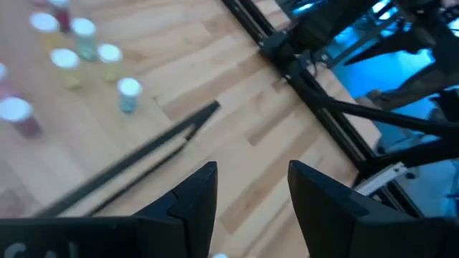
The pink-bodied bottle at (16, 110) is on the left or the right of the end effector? Confirmed: left.
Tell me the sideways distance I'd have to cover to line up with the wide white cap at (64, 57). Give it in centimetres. Around 21.7 cm to the left.
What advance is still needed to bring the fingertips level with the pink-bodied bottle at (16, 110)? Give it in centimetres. Around 14.0 cm to go.
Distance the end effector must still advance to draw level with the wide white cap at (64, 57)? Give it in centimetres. Looks like 20.1 cm.
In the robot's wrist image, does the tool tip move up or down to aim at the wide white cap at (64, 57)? Move up in the image.
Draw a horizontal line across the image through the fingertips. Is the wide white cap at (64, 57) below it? No.
